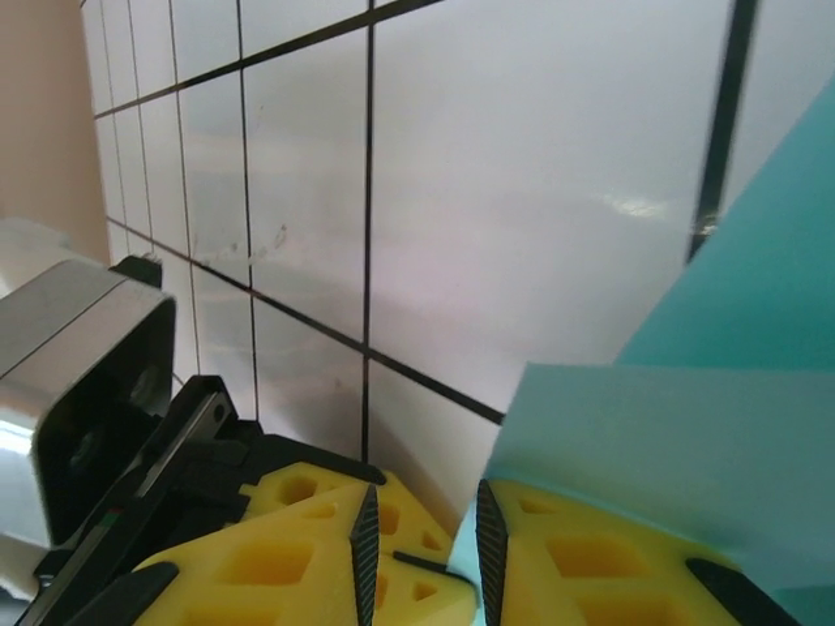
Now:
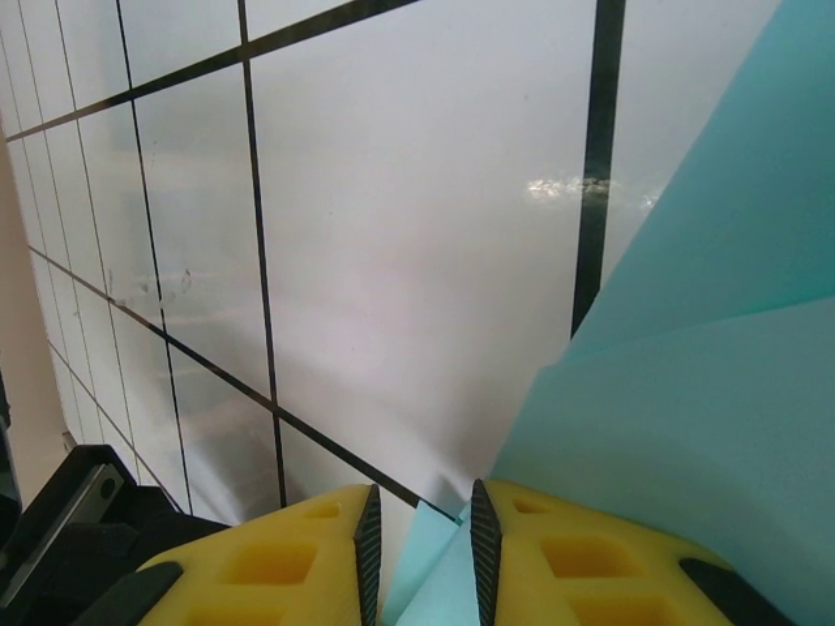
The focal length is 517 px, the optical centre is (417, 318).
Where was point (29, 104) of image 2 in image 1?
[125, 81]
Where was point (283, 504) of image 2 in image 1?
[364, 443]
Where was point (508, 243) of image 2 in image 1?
[629, 178]
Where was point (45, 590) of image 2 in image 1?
[169, 484]
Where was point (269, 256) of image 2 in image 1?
[375, 207]
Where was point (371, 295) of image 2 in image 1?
[481, 236]
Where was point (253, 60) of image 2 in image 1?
[378, 25]
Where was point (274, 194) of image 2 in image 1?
[387, 149]
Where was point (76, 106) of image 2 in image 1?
[177, 79]
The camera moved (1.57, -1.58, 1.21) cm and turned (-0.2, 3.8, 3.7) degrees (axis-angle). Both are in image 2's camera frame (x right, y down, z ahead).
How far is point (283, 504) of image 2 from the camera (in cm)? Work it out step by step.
Same point in image 1: (364, 443)
Lens distortion: small
Without the rotation = (364, 443) rotated by (0.2, -3.8, -3.7) degrees = (337, 446)
Shift in y = 446 - 504 = -58 px
Pixels from centre = 446 - 318 = 128 px
Depth = (focal length · move down - pixels from centre · move ahead) / shift = (517 · (-1.58) - 128 · 1.21) / (-58) = (-816.86 - 154.88) / (-58) = -971.74 / (-58) = 16.8 cm
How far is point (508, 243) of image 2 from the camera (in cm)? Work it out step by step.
Same point in image 1: (629, 178)
Lens distortion: small
Without the rotation = (629, 178) rotated by (0.2, -3.8, -3.7) degrees = (581, 167)
Shift in y = 167 - 243 = -76 px
Pixels from centre = 167 - 318 = -151 px
Depth = (focal length · move down - pixels from centre · move ahead) / shift = (517 · (-1.58) - (-151) · 1.21) / (-76) = (-816.86 - (-182.71)) / (-76) = -634.15 / (-76) = 8.3 cm
